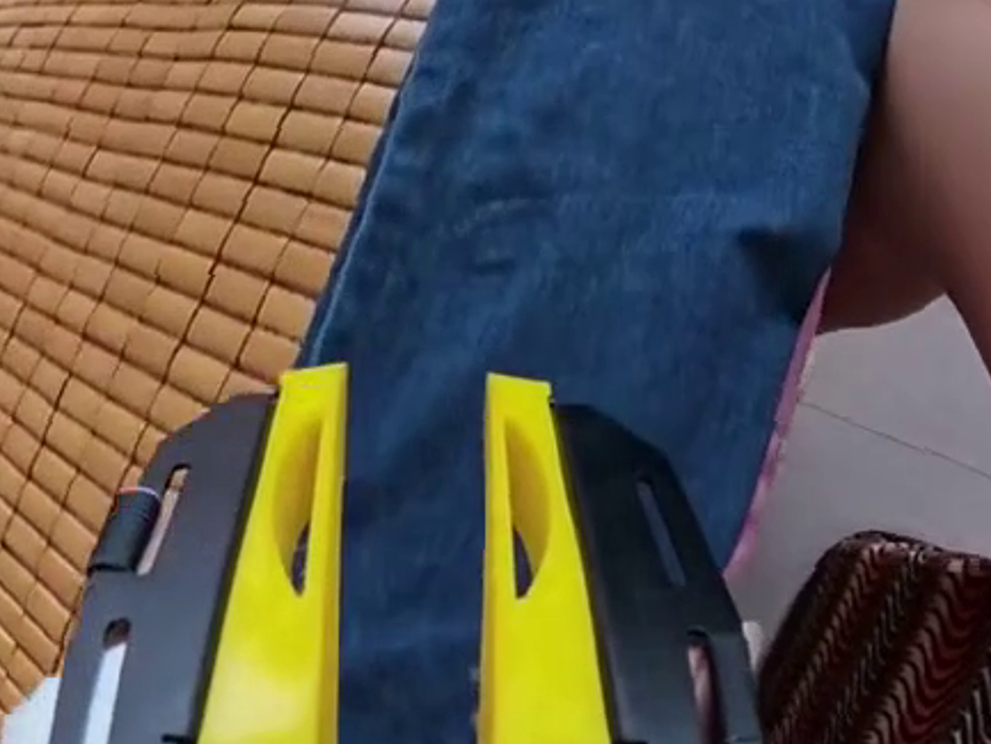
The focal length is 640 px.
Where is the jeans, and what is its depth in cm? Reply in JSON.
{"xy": [614, 161], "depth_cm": 28.7}
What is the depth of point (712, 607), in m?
0.077
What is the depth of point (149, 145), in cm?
40.3
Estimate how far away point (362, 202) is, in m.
0.320
